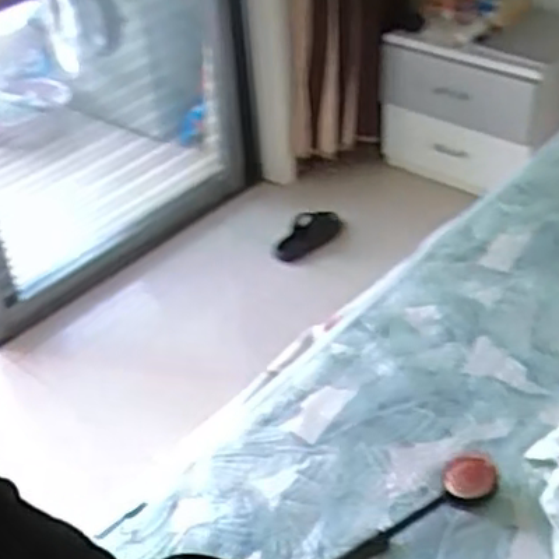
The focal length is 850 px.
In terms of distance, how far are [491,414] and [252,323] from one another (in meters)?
1.171

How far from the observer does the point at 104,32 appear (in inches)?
100.79

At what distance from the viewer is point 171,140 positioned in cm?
268.1

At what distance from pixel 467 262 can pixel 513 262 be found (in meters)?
0.091

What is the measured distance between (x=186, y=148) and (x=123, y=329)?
624mm

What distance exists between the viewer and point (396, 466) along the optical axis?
1.320 meters

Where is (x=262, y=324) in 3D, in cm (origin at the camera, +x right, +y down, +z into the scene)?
(-5.2, 13.2, 247.7)

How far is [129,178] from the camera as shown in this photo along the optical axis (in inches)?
96.90

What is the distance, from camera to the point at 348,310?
164.8cm

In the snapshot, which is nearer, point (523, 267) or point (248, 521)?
point (248, 521)

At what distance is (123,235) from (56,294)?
0.863 ft

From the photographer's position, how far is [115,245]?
242.5 cm

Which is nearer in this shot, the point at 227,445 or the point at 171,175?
the point at 227,445

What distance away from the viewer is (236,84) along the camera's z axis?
263.4 cm

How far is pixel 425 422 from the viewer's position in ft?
4.546

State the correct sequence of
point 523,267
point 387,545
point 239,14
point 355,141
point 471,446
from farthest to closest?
point 355,141
point 239,14
point 523,267
point 471,446
point 387,545

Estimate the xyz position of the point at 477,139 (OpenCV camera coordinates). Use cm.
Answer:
(58.8, -41.9, 252.8)

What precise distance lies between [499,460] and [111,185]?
151.0 cm

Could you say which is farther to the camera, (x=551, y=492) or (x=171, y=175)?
(x=171, y=175)

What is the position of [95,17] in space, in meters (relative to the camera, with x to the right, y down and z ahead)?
(-0.565, -0.806, 2.549)

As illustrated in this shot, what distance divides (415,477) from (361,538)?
134mm

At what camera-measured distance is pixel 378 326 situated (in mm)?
1589

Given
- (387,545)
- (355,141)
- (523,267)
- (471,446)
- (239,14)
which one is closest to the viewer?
(387,545)
